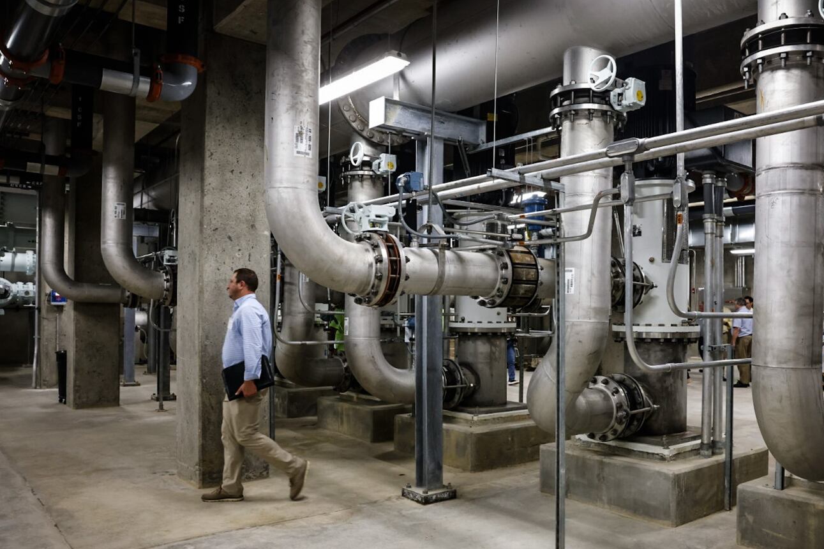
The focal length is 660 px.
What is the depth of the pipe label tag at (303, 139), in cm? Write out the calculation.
Edges: (301, 121), (300, 156)
Actual size ~ 17.4 cm
Size in the image = sqrt((301 - 300)**2 + (156 - 121)**2) = 35 px
Distance from the camera = focal length * actual size / size in the image = 660 * 17.4 / 35 = 328.1 cm
